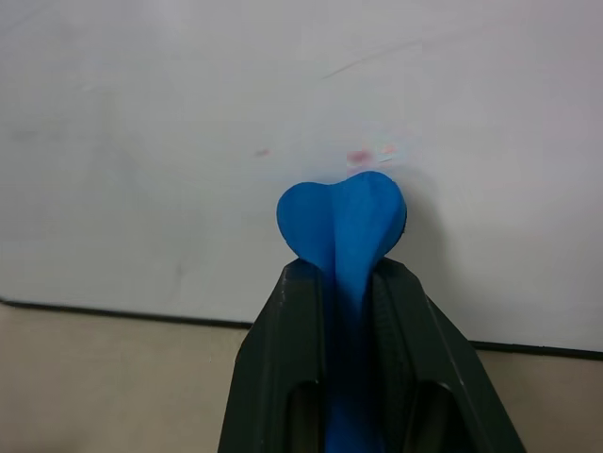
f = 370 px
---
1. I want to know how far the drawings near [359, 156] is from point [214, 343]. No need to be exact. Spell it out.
nine centimetres
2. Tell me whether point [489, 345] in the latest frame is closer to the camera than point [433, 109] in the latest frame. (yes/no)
no
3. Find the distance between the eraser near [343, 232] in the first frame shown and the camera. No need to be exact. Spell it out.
nine centimetres
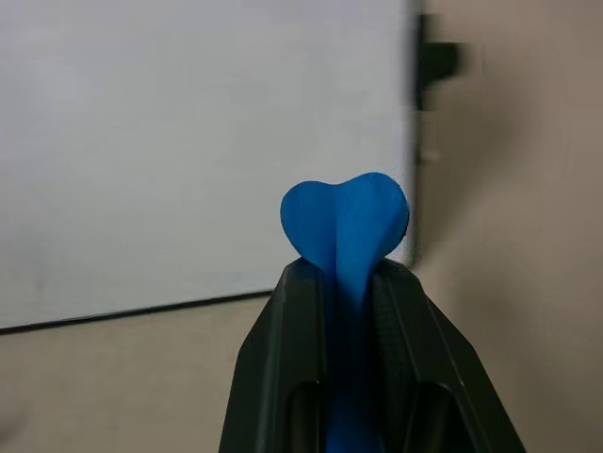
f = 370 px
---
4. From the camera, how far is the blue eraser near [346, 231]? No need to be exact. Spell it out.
eight centimetres
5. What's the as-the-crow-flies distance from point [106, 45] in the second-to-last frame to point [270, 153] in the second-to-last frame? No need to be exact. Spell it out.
five centimetres
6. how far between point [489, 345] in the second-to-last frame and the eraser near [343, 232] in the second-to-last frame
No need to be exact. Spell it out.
seven centimetres
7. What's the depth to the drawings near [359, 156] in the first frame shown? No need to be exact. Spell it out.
ten centimetres
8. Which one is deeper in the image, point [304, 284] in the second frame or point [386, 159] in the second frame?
point [386, 159] in the second frame
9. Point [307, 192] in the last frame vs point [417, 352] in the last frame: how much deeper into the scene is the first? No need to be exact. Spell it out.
three centimetres
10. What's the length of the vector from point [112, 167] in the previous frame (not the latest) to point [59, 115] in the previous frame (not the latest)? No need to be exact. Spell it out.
two centimetres
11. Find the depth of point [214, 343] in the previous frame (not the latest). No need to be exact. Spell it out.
fourteen centimetres
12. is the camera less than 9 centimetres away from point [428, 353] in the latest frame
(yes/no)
yes
